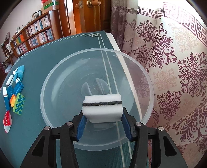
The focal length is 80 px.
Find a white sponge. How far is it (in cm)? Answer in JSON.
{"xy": [102, 108], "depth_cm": 9.6}
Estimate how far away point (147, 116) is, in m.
0.114
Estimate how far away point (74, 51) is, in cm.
26.4
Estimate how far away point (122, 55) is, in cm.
18.3
